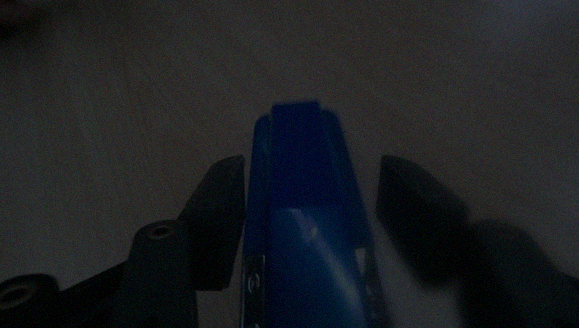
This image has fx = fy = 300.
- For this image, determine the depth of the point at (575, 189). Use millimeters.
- 143 millimetres from the camera.
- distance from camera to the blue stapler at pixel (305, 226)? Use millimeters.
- I'd estimate 83 millimetres.
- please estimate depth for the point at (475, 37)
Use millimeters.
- That's 220 millimetres.
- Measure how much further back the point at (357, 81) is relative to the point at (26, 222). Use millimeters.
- Just about 46 millimetres.
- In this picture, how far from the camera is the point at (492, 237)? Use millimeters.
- 62 millimetres from the camera.
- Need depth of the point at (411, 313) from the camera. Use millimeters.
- It's 117 millimetres away.
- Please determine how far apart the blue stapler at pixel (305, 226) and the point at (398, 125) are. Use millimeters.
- Roughly 117 millimetres.
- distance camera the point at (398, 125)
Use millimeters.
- 175 millimetres from the camera.
